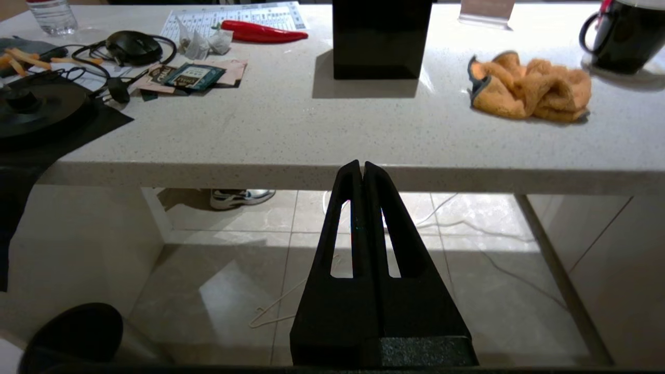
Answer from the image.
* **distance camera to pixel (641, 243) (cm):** 92.6
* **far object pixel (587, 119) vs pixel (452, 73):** pixel (452, 73)
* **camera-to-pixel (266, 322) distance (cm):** 124.2
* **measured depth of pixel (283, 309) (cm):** 127.3
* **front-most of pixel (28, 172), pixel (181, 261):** pixel (28, 172)
